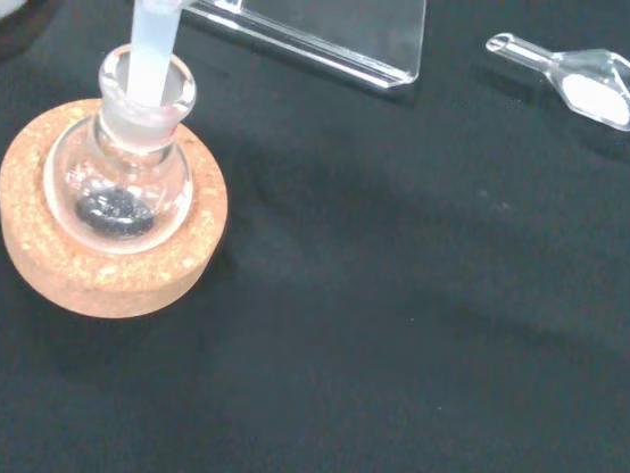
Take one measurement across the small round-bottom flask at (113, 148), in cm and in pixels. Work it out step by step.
Physical span ≈ 4.3 cm
Edges: (52, 147), (182, 151)
Apparent span = √((182 - 52)² + (151 - 147)²) = 130 px
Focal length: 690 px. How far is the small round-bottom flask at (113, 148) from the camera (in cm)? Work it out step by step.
Distance from the camera = focal length × physical span / apparent span = 690 × 4.3 / 130 = 22.8 cm
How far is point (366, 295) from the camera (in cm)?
29.9
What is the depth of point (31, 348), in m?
0.244
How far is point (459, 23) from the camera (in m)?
0.391
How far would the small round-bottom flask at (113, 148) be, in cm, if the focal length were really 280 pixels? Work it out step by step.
Distance from the camera = focal length × physical span / apparent span = 280 × 4.3 / 130 = 9.3 cm
